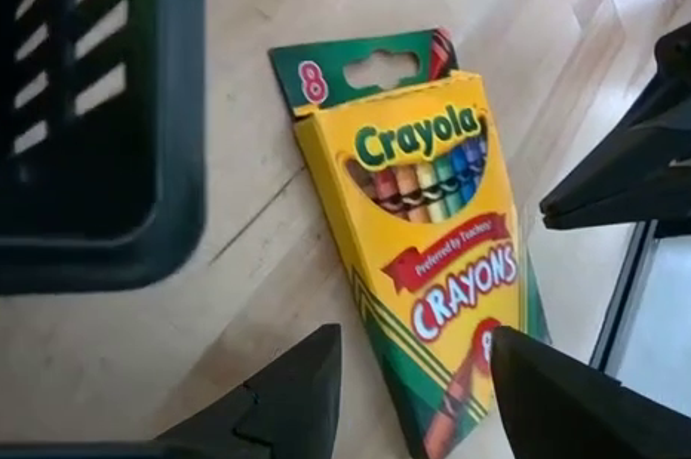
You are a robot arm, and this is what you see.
Please tell me how long the Crayola crayon box at pixel (401, 147) is. (Unit: cm) Return JSON.
=> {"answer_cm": 11.3}
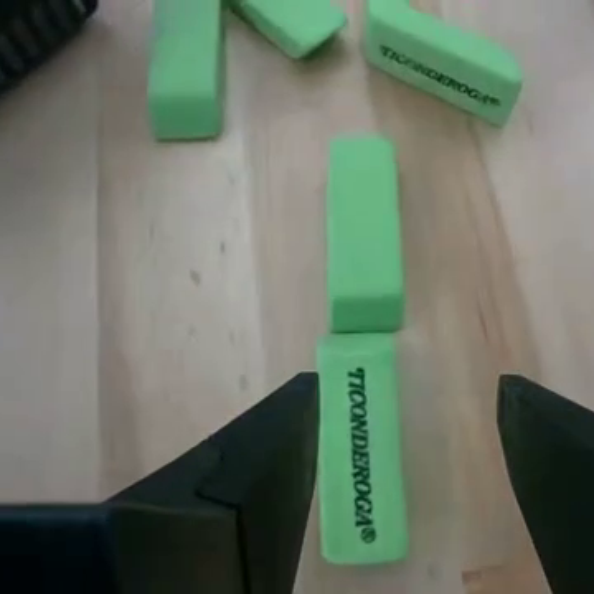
Please tell me how long the green Ticonderoga eraser at pixel (365, 261) is. (Unit: cm) Return JSON.
=> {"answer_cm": 6.0}
